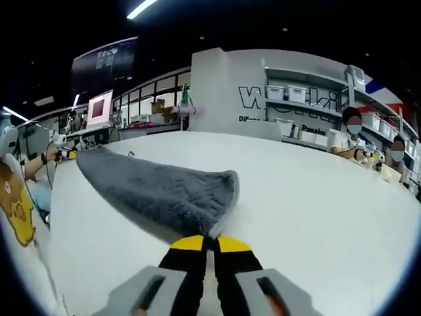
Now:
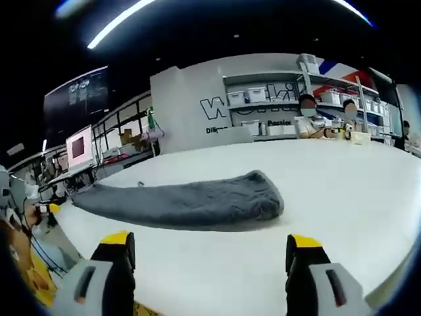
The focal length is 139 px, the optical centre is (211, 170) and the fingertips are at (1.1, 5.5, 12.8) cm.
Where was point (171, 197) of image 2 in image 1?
[135, 175]
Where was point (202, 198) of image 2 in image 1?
[158, 185]
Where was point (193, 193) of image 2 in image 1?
[155, 177]
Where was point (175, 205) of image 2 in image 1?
[131, 184]
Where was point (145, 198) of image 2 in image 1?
[120, 168]
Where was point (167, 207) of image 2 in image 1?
[124, 183]
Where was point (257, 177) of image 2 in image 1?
[229, 180]
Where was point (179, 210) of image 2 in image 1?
[127, 189]
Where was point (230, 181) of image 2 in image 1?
[200, 175]
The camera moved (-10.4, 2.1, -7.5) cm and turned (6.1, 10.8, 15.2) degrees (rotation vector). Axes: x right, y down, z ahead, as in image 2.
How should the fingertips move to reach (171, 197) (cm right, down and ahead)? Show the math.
Match in image 1: (135, 175)
Lens distortion: too large to triangulate
Estimated depth ~ 30.6 cm
Right of the camera ~ -9.2 cm
Down from the camera ~ 6.4 cm
Offset = (right, down, depth) - fingertips = (-9.2, 6.4, 30.6) - (1.1, 5.5, 12.8) = (-10.3, 0.9, 17.8) cm
Between the fingers? no
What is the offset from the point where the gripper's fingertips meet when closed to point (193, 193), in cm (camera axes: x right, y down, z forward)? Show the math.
Match in image 1: (155, 177)
Lens distortion: small
With the camera's turn undone = (155, 177) rotated by (-6.1, -10.8, -15.2) degrees = (127, 213)
Parallax in x = 127 - 193 = -66 px
Pixels from centre = 127 - 211 = -84 px
Depth = (focal length * move right - pixels from centre * move ahead) / parallax = (139 * (-10.4) - (-84) * (-7.5)) / (-66) = (-1445.6 - 630) / (-66) = -2075.6 / (-66) = 31.4 cm
Right of the camera ~ -4.2 cm
Down from the camera ~ 5.5 cm
Offset = (right, down, depth) - fingertips = (-4.2, 5.5, 31.4) - (1.1, 5.5, 12.8) = (-5.3, 0.0, 18.6) cm
Between the fingers? no
